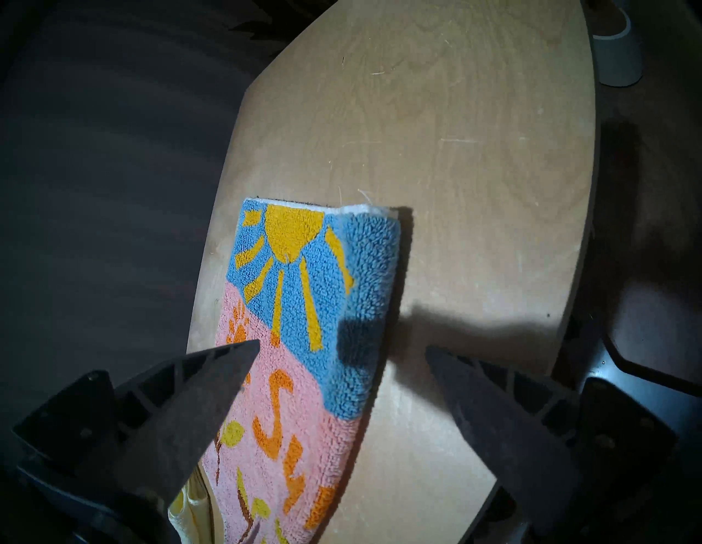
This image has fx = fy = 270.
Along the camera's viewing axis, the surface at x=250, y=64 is 91.6 centimetres out.
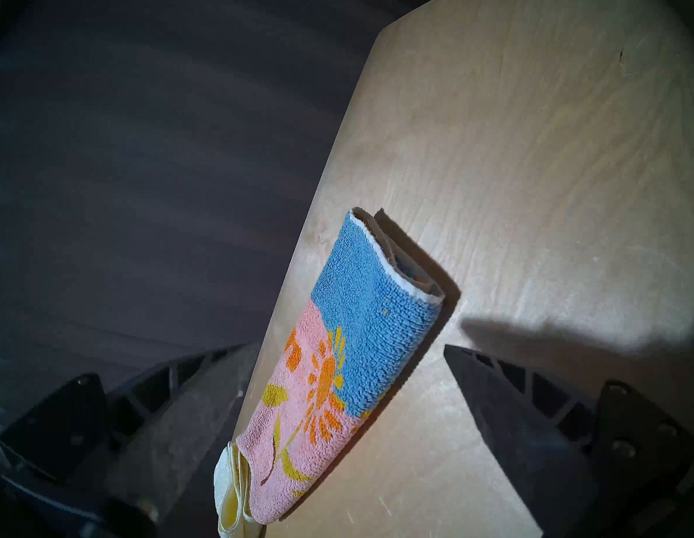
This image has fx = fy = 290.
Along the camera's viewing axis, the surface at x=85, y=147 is 70.2 centimetres out.
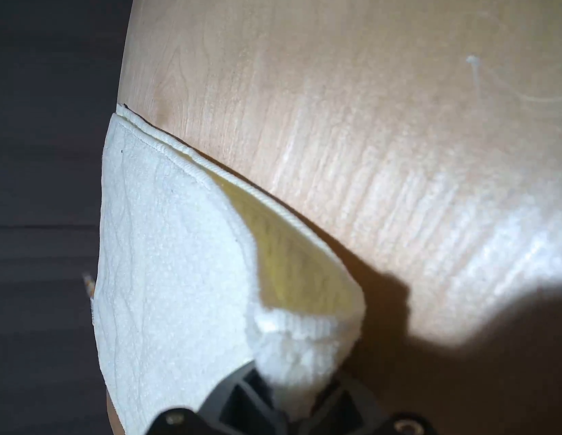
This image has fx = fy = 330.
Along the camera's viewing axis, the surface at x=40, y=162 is 76.2 centimetres out.
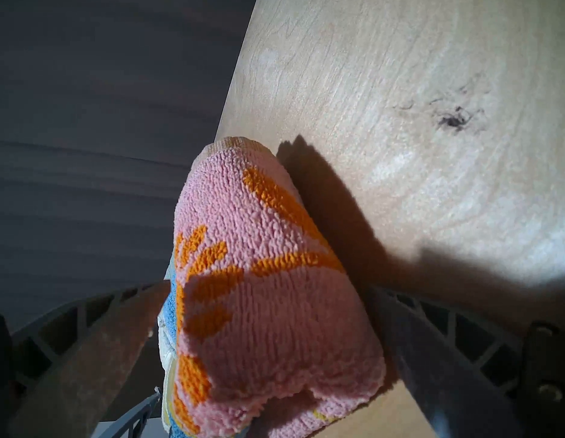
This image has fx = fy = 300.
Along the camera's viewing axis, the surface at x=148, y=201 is 109.8 centimetres out.
